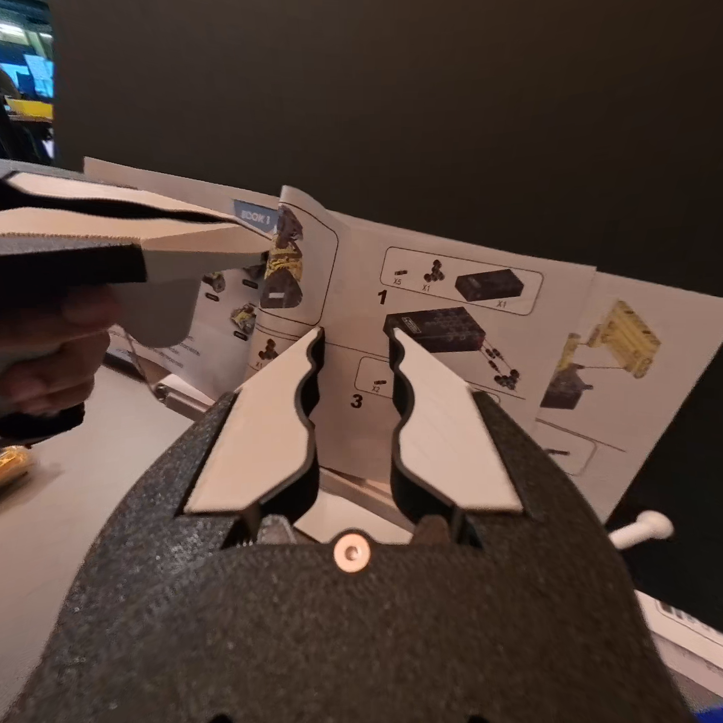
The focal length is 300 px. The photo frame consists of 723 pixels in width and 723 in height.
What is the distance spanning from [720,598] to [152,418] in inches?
17.80

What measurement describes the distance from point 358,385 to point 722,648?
1.193 ft

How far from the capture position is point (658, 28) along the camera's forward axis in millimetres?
101

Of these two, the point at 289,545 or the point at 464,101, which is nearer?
the point at 289,545

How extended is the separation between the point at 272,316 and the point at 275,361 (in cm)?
6.1

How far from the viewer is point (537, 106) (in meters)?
0.116

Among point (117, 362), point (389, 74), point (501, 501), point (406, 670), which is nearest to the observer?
point (406, 670)

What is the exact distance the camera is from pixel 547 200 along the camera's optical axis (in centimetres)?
12.0

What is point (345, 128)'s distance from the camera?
0.144 meters

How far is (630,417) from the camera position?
0.401 ft

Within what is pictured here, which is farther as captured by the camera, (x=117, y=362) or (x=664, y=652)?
(x=117, y=362)

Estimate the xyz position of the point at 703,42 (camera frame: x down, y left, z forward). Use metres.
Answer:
(-0.103, -0.111, 0.098)

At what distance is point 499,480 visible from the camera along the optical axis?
0.069 metres

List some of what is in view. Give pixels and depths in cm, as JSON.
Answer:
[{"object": "white peg", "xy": [641, 526], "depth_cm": 12.6}, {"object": "white stand ledge", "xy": [176, 395], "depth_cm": 19.7}, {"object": "page beneath", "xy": [626, 352], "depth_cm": 11.9}]

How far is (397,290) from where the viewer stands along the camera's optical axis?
147 millimetres

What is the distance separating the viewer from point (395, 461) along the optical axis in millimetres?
73

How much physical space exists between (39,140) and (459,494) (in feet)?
15.532

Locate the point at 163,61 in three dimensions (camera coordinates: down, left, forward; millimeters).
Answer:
(-173, 114, 175)
